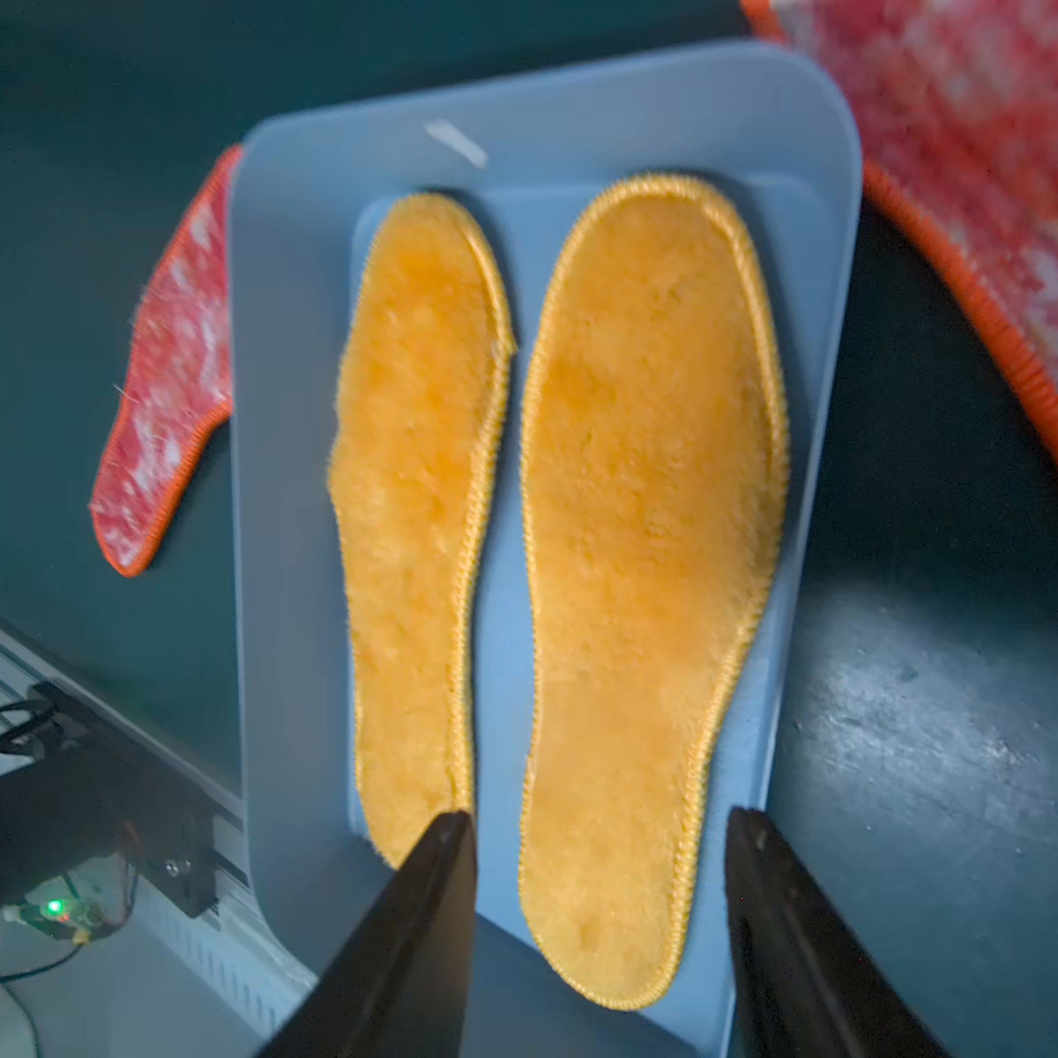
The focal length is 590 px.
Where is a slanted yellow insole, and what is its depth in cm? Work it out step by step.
Location: (651, 420)
Endpoints: (652, 1002), (655, 176)
Span in pixels = sqrt((655 - 652)**2 + (1002 - 176)**2) = 826 px
True span ~ 22.7 cm
Distance = focal length * true span / span in pixels = 590 * 22.7 / 826 = 16.2 cm
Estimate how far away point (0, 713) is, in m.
0.405
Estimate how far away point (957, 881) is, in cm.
14.8
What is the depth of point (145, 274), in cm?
28.9
